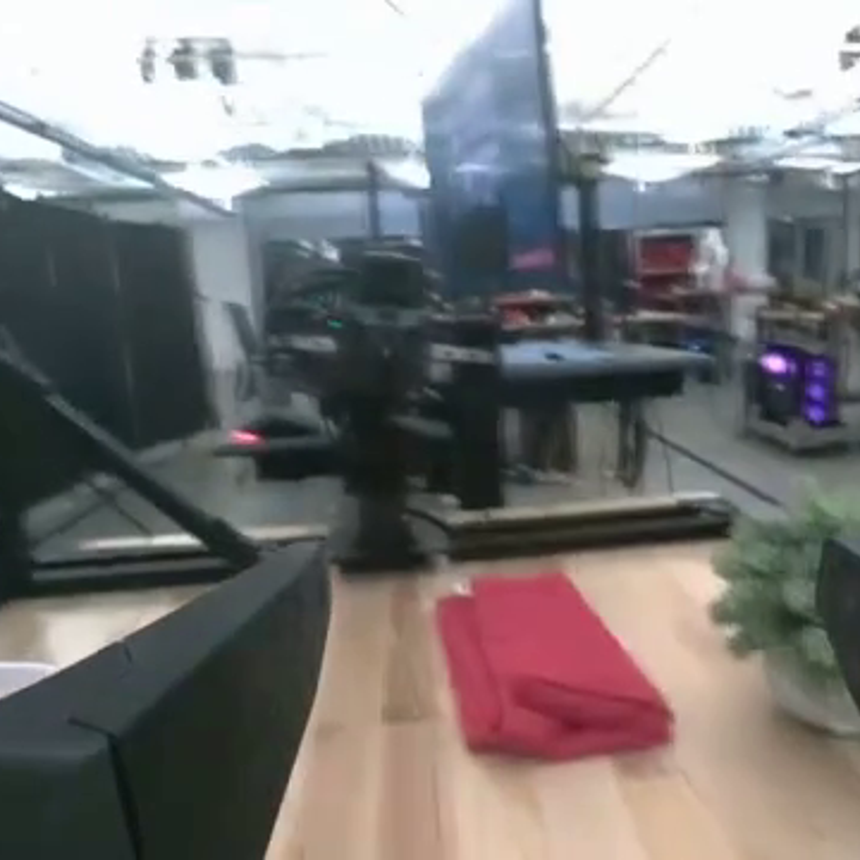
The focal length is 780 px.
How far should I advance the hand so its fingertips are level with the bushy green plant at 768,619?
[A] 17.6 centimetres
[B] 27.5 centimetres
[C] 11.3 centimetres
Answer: [B] 27.5 centimetres
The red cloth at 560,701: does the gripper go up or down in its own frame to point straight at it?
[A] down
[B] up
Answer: [A] down
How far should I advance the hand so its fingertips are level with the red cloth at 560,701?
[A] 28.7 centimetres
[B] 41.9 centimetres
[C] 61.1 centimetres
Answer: [A] 28.7 centimetres
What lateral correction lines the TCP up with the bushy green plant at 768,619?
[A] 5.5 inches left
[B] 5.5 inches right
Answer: [B] 5.5 inches right
